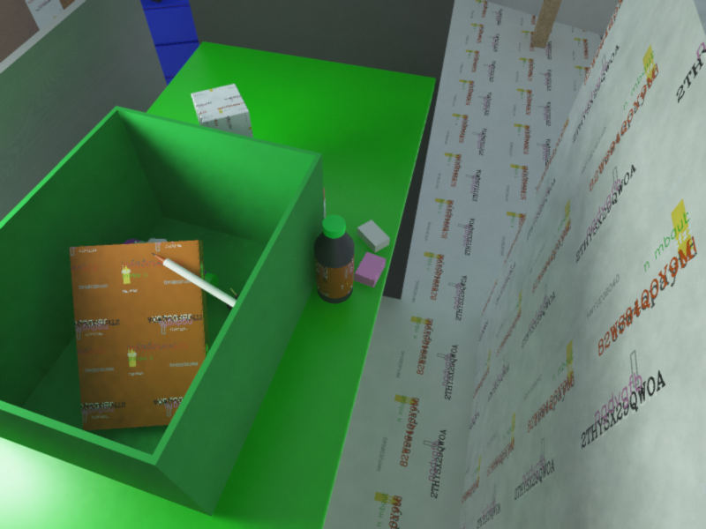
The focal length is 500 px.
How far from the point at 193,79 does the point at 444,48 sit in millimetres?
548

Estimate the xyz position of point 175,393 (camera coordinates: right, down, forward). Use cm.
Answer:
(-22.2, 16.1, 62.3)

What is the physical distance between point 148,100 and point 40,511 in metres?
1.008

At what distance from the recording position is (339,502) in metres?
1.440

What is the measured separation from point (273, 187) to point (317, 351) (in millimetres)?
241

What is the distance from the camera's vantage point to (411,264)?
6.413 feet

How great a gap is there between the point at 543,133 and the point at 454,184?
1.974 feet

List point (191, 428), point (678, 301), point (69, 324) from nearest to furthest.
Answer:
point (191, 428) < point (678, 301) < point (69, 324)

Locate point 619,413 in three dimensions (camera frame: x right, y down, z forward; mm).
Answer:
(311, 174, 584)

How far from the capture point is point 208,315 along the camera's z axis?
741 millimetres

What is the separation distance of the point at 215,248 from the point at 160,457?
0.450m

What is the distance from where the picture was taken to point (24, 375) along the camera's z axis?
64.2 centimetres

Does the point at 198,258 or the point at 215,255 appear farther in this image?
the point at 215,255

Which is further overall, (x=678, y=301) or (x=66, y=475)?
(x=66, y=475)

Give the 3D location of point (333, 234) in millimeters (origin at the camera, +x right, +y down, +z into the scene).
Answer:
(-26, -38, 650)

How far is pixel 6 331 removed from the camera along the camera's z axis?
23.49 inches

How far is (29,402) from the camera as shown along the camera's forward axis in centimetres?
65.7

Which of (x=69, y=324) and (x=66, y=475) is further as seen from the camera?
(x=69, y=324)

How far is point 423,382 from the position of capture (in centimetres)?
166.5

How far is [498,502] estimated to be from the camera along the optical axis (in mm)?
1042

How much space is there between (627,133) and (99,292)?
769mm

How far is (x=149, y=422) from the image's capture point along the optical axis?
0.623m

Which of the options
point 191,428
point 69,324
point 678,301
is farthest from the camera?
point 69,324
